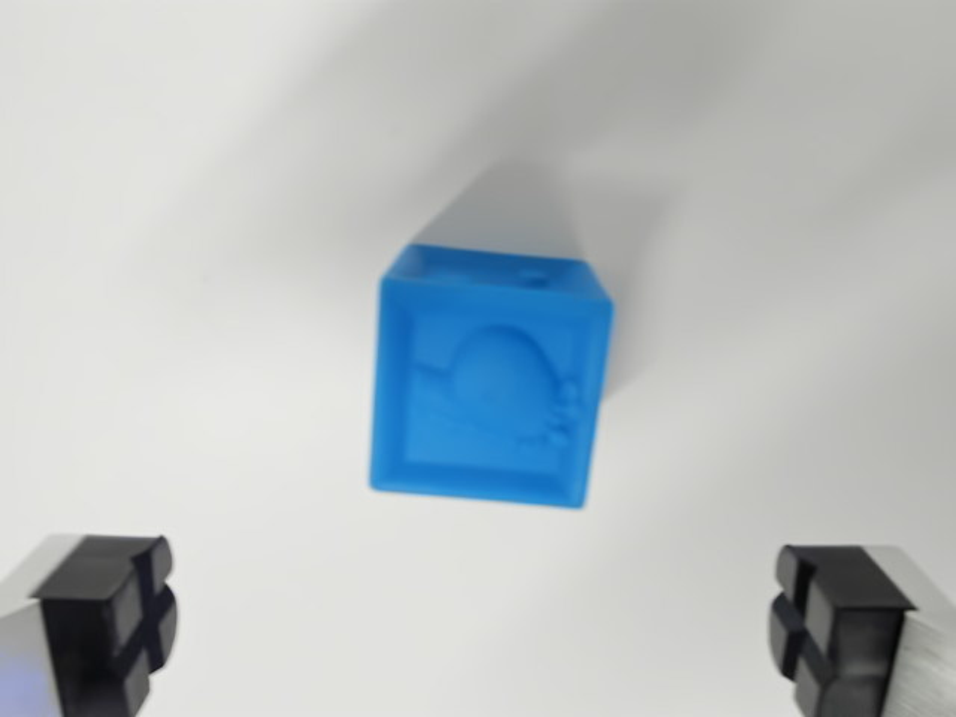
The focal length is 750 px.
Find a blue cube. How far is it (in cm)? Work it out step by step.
Location: (493, 339)
Opposite edges: (377, 365), (601, 385)
Size in the image = sqrt((601 - 377)^2 + (385 - 365)^2) = 225 px
Real size ≈ 5.2 cm
Distance from the camera = focal length * real size / size in the image = 750 * 5.2 / 225 = 17.3 cm
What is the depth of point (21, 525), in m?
0.245
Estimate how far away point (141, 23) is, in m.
0.201
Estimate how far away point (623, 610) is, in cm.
25.3
